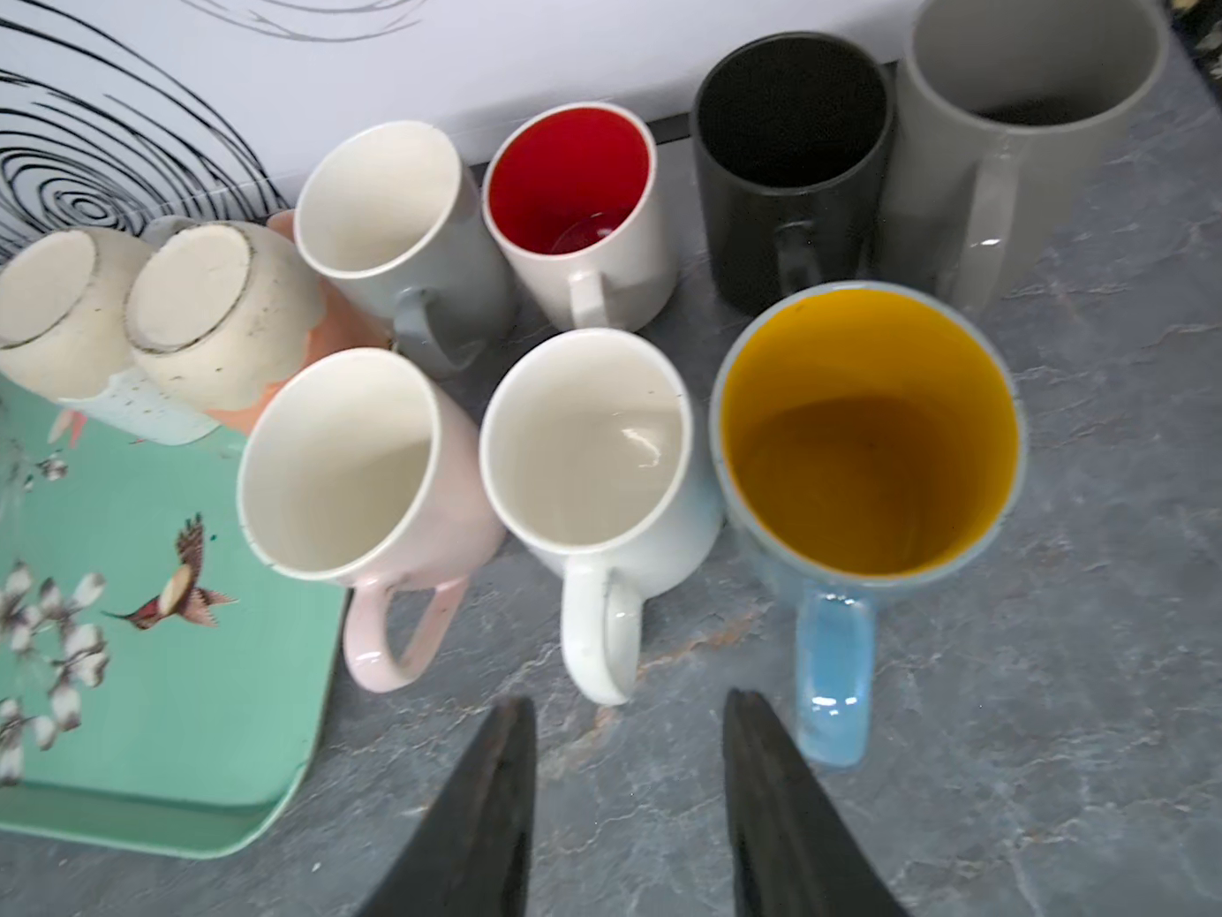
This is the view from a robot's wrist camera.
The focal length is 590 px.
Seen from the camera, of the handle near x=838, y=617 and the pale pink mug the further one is the pale pink mug.
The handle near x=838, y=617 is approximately 0.8 inches in width.
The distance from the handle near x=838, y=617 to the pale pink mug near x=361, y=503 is 8.2 inches.
